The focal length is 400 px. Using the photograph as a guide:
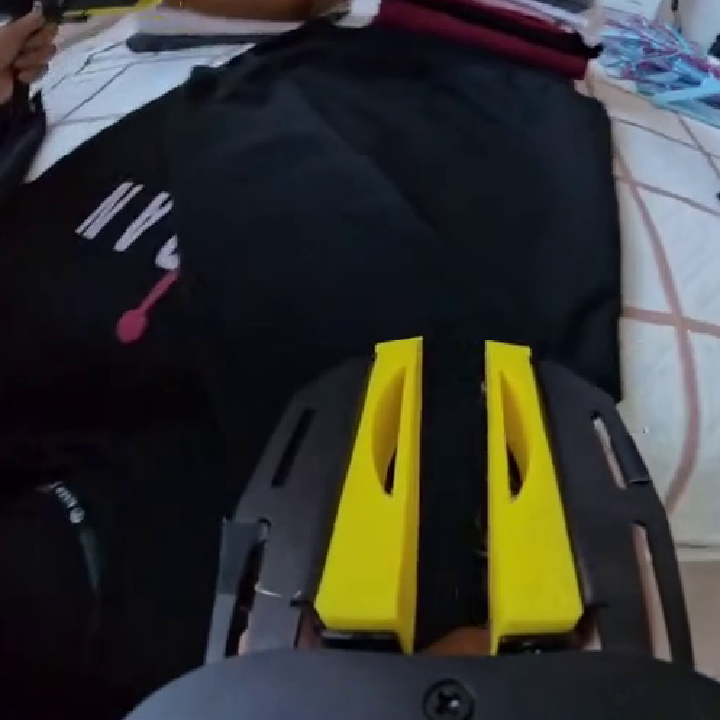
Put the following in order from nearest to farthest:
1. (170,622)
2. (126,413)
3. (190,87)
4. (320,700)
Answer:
(320,700) < (170,622) < (126,413) < (190,87)

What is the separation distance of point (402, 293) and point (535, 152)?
22.7cm

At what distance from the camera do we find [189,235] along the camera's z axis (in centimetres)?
27.0

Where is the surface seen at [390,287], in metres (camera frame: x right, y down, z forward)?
(0.017, -0.043, 0.240)

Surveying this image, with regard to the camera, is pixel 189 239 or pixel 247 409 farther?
pixel 189 239

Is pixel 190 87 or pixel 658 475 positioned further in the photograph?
pixel 190 87

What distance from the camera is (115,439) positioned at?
23.3 cm

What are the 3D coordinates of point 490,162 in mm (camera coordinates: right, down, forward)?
(103, -171, 313)

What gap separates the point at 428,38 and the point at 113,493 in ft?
1.995

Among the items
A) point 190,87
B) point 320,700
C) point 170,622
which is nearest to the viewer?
point 320,700

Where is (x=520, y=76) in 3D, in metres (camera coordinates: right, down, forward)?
(0.169, -0.345, 0.393)

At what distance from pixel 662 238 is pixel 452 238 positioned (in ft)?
0.694

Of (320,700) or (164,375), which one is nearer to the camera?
(320,700)

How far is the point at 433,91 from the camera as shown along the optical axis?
0.408 m

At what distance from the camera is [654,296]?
25.0cm

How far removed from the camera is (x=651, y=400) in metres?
0.212

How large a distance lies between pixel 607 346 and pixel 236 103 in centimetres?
42.6

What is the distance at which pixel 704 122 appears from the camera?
0.508 meters

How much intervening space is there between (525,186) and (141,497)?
13.59 inches

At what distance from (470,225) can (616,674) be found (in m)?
0.270

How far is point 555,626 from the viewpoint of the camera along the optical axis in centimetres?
5.0

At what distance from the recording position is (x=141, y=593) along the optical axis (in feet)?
0.622

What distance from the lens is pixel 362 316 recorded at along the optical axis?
234 millimetres
